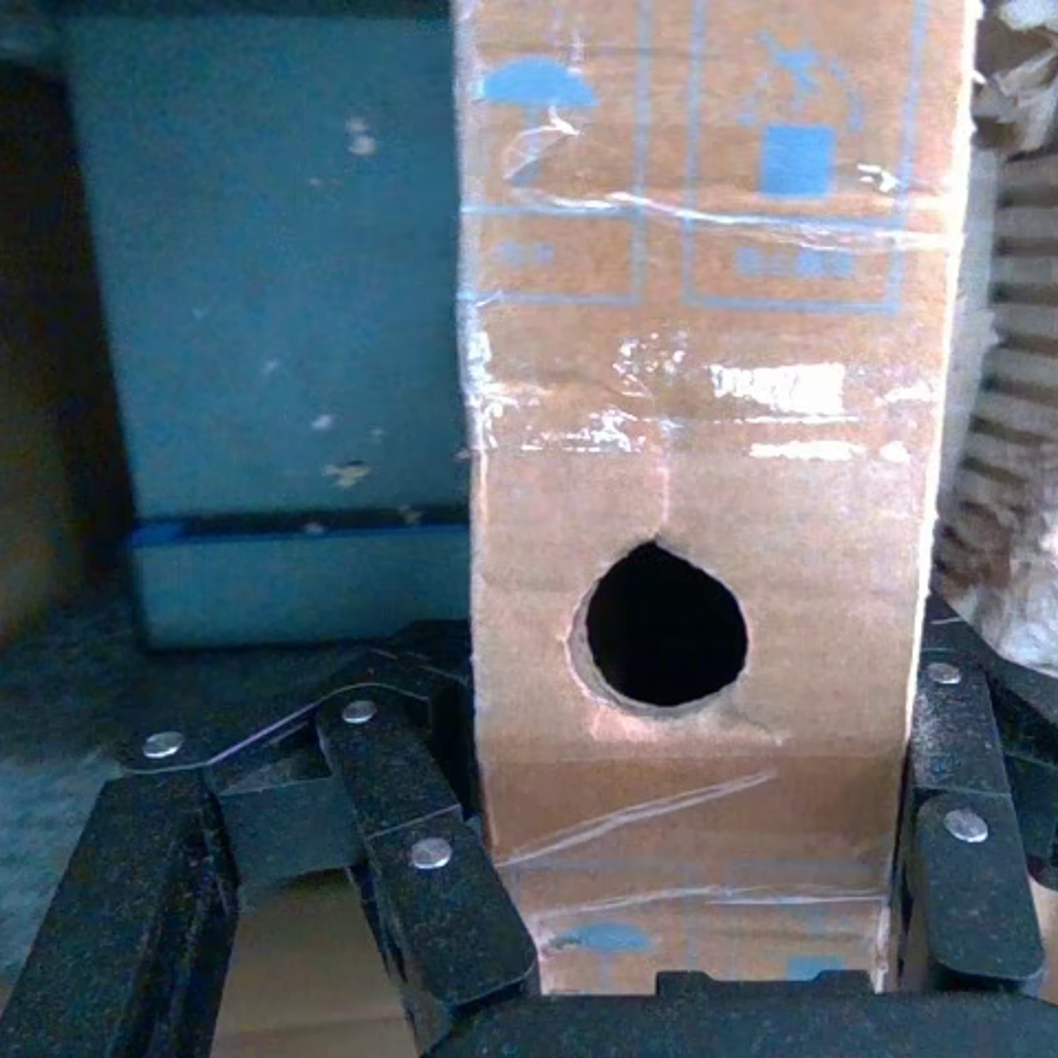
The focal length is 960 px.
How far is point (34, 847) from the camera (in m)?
0.266
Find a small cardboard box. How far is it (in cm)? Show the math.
Position in the image: (717, 142)
Edge pixels: (472, 495), (931, 495)
Span in the image = 931 − 472 = 459 px
Real span ≈ 4.7 cm
Distance from the camera = focal length × real span ÷ span in the image = 960 × 4.7 ÷ 459 = 9.8 cm
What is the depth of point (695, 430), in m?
0.097
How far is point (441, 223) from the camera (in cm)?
29.6
